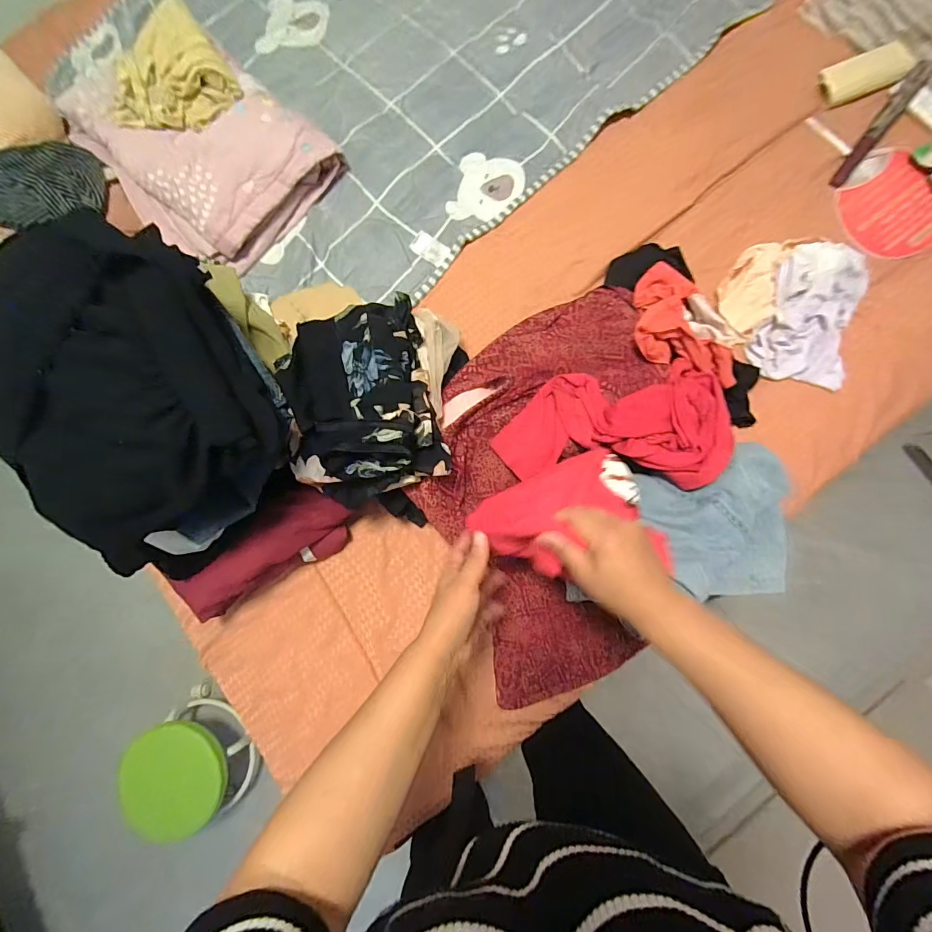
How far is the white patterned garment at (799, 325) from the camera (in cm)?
71.8
